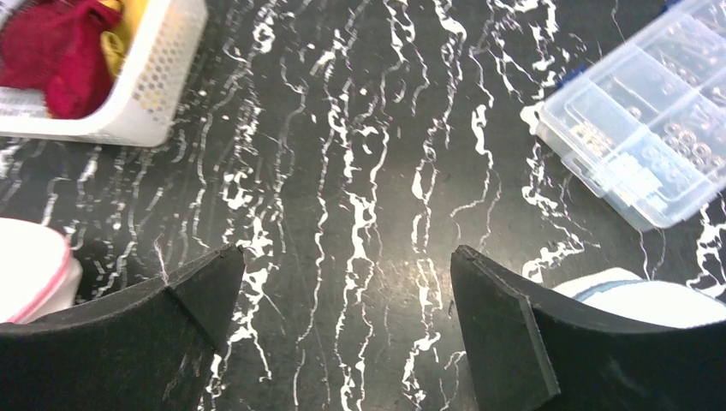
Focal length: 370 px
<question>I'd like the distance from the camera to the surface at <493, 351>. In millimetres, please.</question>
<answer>about 103 millimetres</answer>
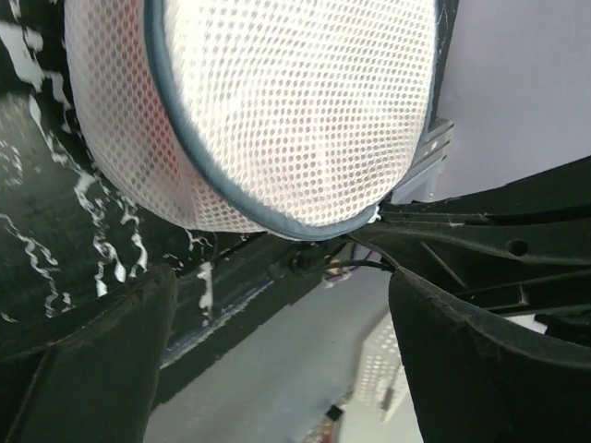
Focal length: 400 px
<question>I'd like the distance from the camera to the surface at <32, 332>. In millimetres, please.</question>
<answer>about 82 millimetres</answer>
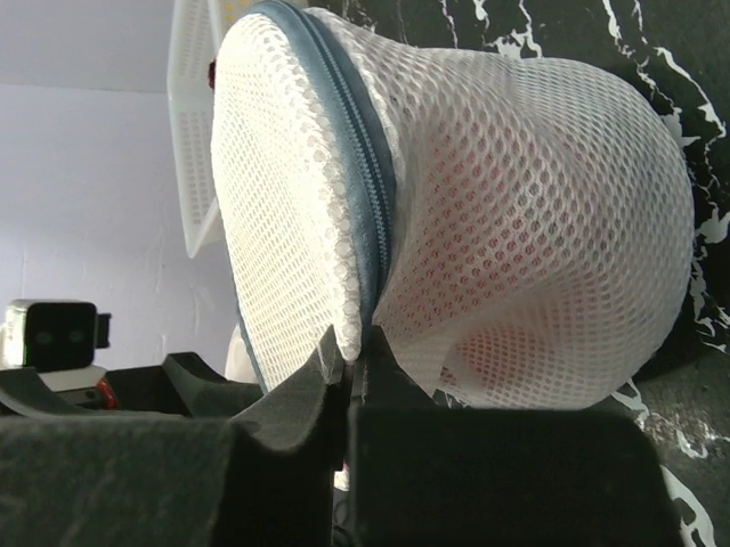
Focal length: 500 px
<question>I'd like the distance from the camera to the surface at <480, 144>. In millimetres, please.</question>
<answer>about 120 millimetres</answer>
